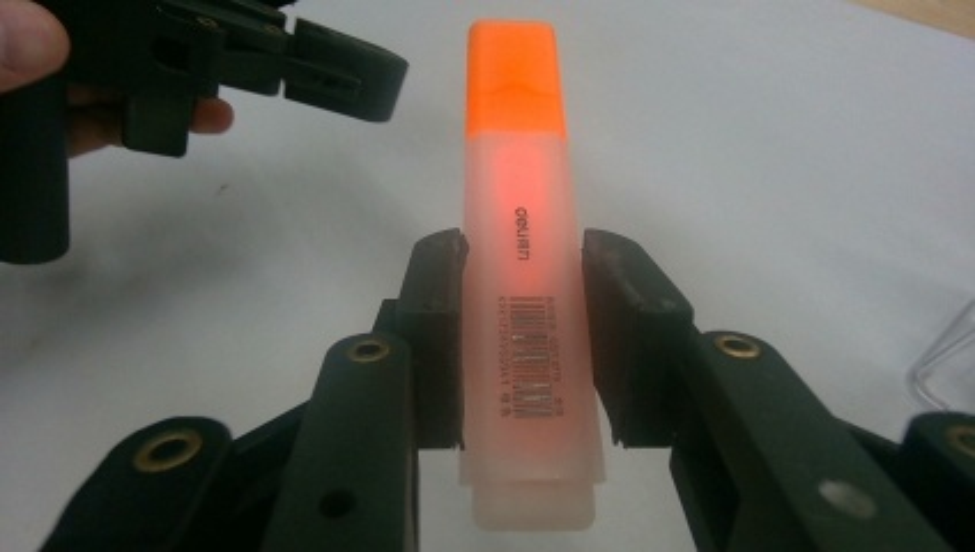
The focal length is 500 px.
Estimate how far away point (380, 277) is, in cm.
20.6
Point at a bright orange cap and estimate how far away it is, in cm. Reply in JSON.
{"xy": [530, 95], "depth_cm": 12.3}
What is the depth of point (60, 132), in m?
0.161
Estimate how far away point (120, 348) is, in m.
0.192
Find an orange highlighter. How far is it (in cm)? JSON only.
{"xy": [532, 454], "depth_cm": 8.5}
